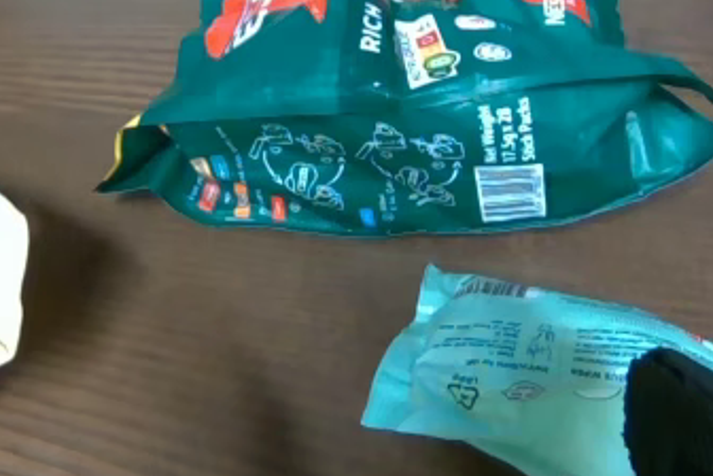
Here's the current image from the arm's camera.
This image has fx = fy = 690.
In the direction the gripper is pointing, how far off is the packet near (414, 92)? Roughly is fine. 14 centimetres.
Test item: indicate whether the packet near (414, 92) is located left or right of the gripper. Right.
